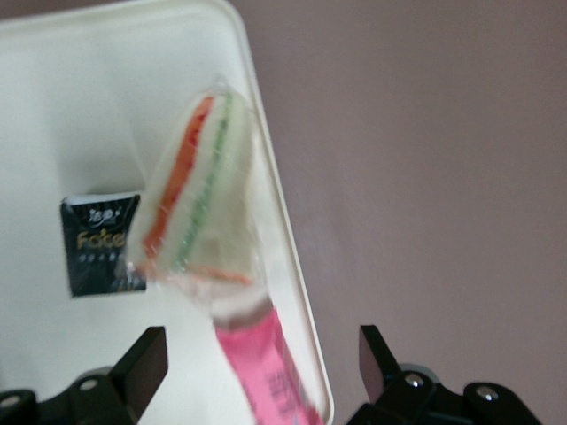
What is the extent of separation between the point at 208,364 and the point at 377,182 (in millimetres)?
210

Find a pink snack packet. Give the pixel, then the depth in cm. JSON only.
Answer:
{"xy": [275, 376], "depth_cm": 25.8}

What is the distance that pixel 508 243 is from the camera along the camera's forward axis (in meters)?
0.315

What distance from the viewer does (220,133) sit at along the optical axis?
8.86 inches

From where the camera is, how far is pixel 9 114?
25.3 centimetres

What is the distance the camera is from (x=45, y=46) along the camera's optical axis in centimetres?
25.3

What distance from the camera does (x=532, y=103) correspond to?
0.306 meters

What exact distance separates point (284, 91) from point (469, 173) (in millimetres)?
178

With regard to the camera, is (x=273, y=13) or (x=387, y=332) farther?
(x=387, y=332)

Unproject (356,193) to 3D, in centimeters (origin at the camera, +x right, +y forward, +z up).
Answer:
(5.9, 29.2, 1.7)

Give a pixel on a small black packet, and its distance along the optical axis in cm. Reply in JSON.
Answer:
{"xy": [99, 243], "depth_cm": 24.2}

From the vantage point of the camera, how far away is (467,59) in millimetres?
295

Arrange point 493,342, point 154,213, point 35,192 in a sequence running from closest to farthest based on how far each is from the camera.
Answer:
point 154,213 → point 35,192 → point 493,342

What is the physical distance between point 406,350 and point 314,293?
0.338ft

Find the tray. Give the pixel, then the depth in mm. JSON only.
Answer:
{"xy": [89, 106], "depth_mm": 259}

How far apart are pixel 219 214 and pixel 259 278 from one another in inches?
3.58

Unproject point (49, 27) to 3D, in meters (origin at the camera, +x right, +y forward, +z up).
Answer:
(-0.177, 0.252, 0.139)

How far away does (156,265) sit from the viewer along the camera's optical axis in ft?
0.616

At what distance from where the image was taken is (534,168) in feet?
1.023

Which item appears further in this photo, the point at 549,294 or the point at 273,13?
the point at 549,294
